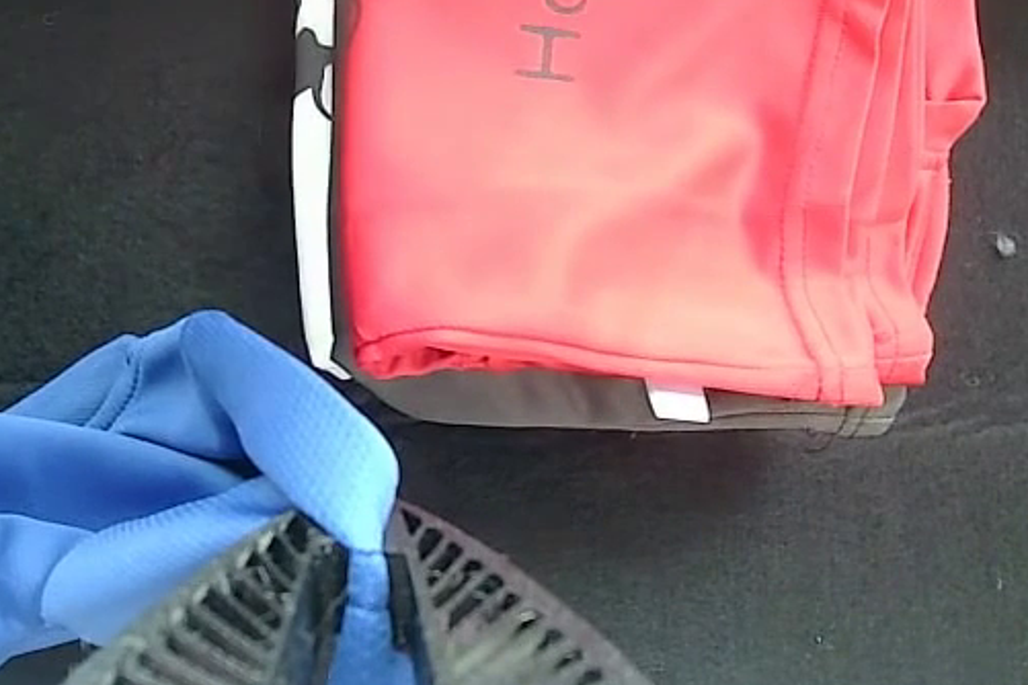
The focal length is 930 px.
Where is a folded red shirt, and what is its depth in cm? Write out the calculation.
Pixel: (610, 160)
Endpoints: (339, 149), (951, 149)
Span in pixels = 951 - 339 = 612 px
Real span ~ 17.2 cm
Depth = focal length * real span / span in pixels = 930 * 17.2 / 612 = 26.1 cm
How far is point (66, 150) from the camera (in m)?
0.295
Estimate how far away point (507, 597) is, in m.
0.106
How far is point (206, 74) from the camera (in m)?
0.306
